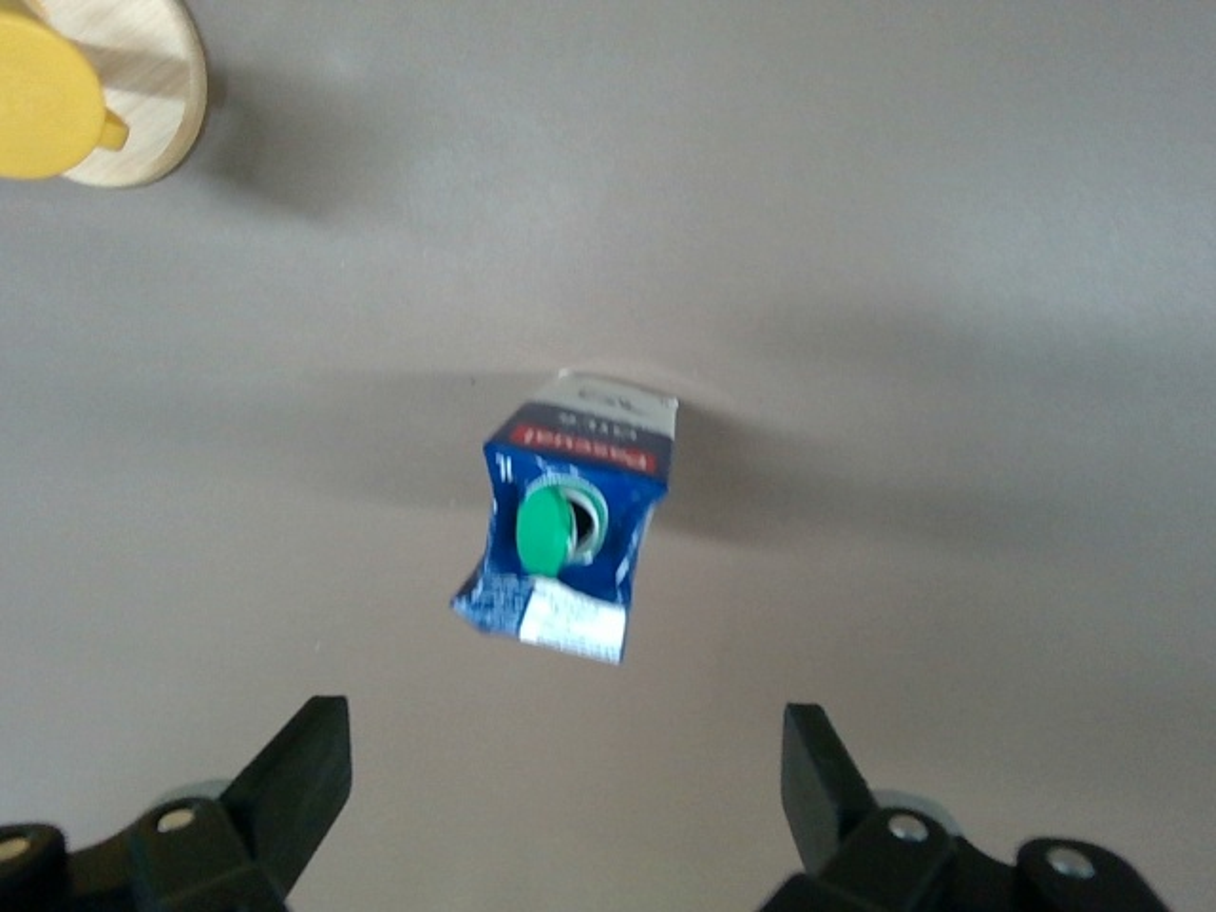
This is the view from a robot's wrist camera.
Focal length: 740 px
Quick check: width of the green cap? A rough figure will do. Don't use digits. two centimetres
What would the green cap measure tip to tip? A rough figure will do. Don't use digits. three centimetres
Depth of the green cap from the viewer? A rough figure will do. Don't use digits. twenty-seven centimetres
